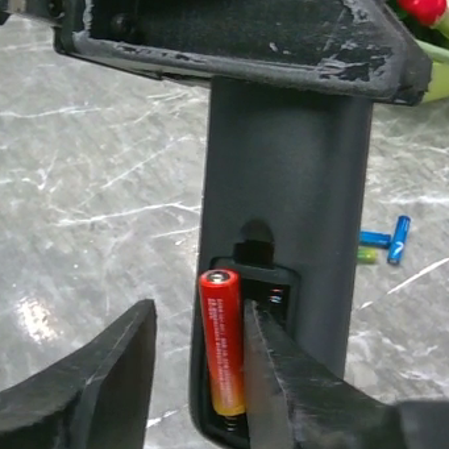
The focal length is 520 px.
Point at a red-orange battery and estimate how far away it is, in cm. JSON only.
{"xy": [220, 286], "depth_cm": 13.6}
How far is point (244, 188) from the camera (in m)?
0.141
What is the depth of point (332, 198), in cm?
13.4
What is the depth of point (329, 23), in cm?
11.9
